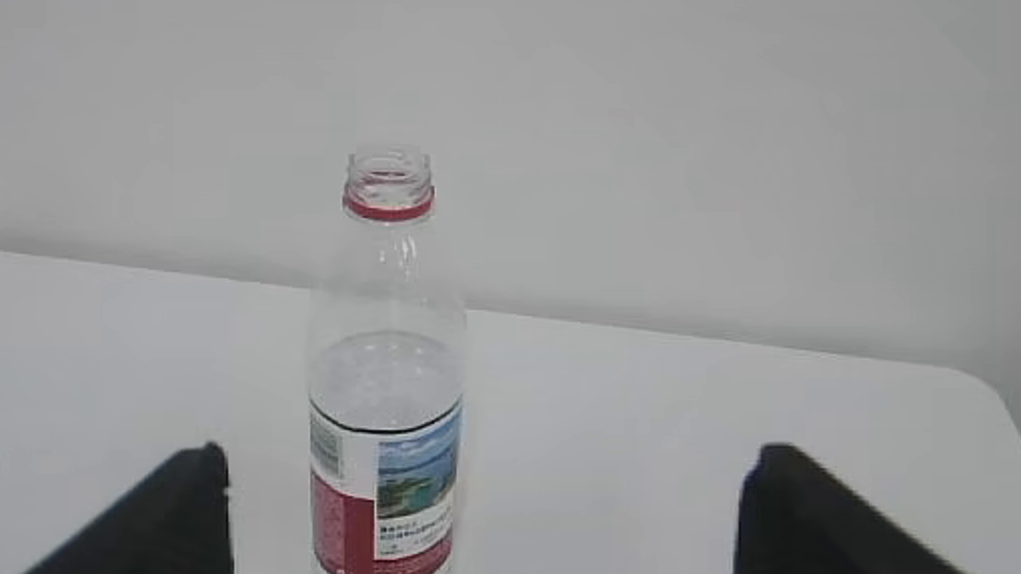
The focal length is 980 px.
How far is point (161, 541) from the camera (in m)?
0.095
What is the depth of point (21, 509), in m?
0.483
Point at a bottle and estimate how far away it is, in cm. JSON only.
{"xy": [389, 315], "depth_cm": 35.6}
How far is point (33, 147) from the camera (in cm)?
64.8
